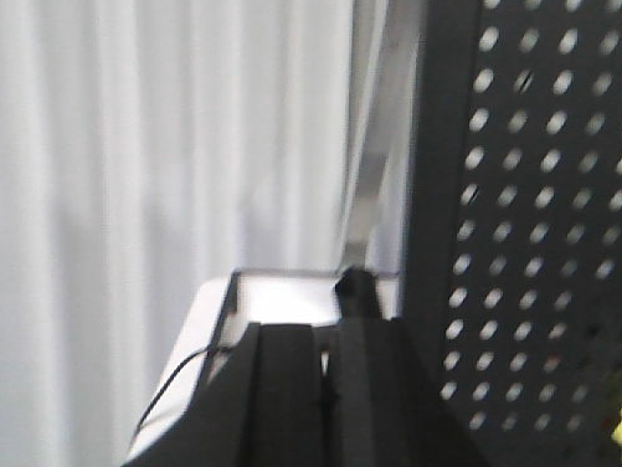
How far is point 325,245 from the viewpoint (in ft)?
3.33

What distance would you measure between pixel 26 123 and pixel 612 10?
0.90 metres

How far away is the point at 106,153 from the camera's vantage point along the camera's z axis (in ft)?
3.29

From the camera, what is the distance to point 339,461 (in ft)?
0.26

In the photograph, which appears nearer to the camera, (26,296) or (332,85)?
(332,85)

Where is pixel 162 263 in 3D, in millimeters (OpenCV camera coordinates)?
(-254, 51, 1050)

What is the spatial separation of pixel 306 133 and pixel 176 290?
1.190 feet

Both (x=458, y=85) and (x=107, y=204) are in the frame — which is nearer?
(x=458, y=85)

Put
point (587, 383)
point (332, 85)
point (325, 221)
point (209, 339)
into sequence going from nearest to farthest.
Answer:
1. point (587, 383)
2. point (209, 339)
3. point (332, 85)
4. point (325, 221)

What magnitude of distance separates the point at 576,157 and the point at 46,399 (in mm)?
1069

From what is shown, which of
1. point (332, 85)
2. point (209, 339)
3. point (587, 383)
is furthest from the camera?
point (332, 85)

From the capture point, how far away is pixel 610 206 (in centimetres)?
26.7

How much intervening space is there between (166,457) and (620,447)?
0.974 ft

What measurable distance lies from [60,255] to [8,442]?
402 mm

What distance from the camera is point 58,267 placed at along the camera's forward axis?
1021 millimetres

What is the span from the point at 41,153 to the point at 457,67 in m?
0.85

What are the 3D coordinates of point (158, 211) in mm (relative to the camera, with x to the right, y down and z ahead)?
(-253, -36, 1016)

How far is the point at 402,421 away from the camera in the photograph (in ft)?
0.29

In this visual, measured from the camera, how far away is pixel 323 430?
8.7cm

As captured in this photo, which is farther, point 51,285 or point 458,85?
point 51,285

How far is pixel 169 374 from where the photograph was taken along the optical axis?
0.60 meters

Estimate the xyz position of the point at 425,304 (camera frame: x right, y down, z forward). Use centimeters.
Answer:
(5.3, 3.3, 28.3)

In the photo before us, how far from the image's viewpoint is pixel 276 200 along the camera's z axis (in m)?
1.00
